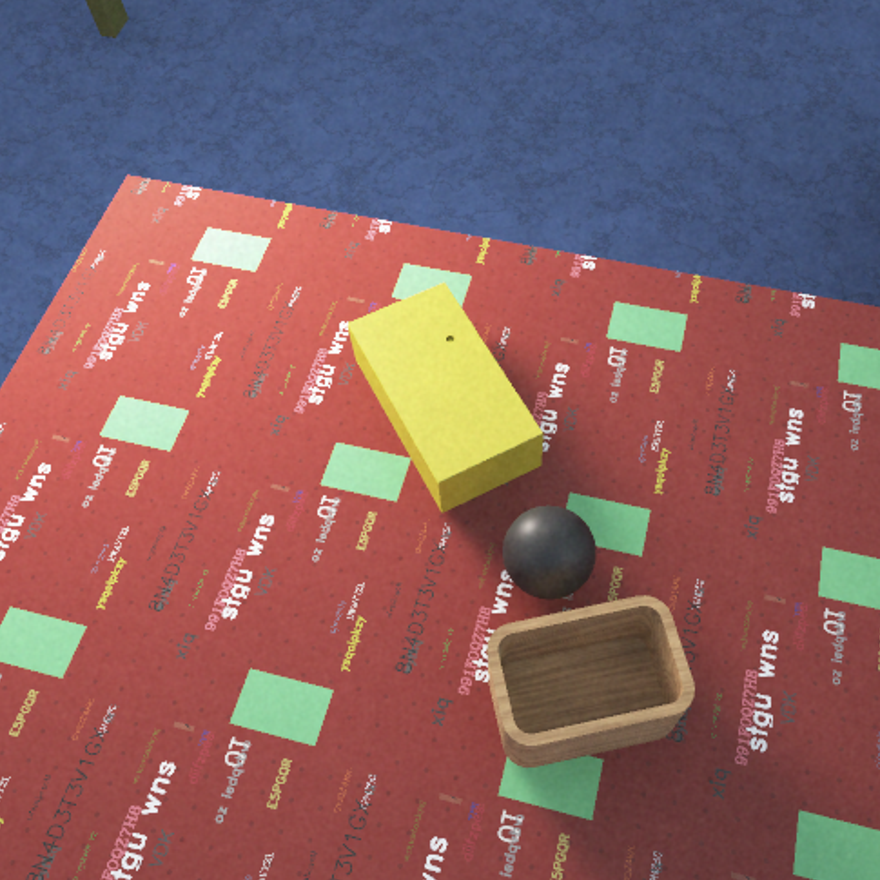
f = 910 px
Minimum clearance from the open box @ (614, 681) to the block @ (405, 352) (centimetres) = 11
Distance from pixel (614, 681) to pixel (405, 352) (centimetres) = 25
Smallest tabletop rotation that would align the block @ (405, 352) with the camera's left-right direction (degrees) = 64
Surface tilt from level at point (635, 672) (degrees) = 0
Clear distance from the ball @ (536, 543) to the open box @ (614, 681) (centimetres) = 2
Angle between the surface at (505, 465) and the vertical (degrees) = 0
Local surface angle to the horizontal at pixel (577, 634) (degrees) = 90
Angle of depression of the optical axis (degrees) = 59
